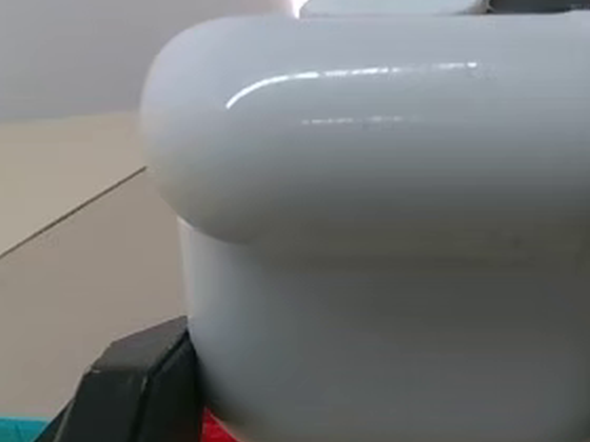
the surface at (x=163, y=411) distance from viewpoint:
7.8 cm
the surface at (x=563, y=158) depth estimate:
6.8 cm
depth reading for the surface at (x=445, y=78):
6.9 cm
